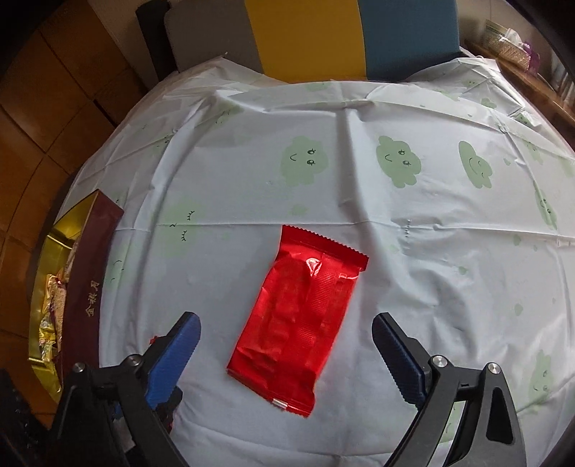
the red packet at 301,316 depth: 5in.
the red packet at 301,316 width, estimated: 2in.
